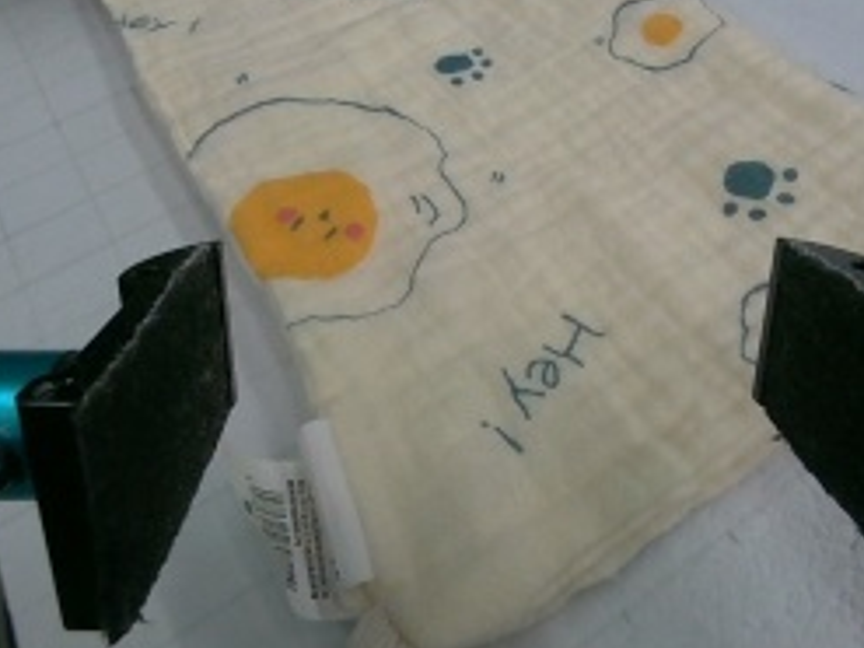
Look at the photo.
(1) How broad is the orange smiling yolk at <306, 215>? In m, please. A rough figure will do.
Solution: 0.03 m
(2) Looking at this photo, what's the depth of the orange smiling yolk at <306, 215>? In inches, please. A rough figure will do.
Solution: 7 in
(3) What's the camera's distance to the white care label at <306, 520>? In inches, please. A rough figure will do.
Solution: 5 in
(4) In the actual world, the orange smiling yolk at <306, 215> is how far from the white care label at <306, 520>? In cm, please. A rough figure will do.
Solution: 7 cm
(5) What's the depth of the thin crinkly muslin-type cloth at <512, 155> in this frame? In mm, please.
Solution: 190 mm
